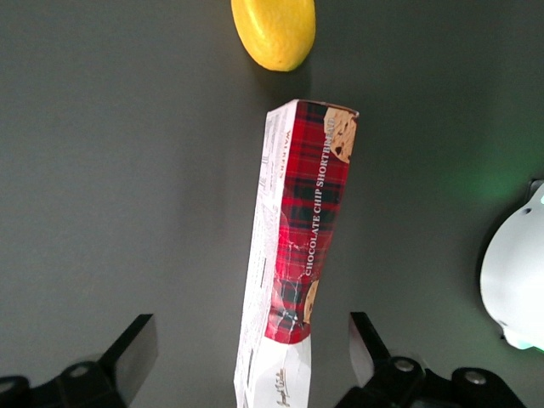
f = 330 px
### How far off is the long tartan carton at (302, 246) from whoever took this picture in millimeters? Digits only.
188

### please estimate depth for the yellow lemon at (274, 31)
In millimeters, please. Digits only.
216

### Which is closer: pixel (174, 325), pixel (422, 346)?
pixel (174, 325)

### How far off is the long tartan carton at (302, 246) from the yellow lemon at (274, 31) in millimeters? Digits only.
142

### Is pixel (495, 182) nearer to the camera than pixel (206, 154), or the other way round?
pixel (206, 154)

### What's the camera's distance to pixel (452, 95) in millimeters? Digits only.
316

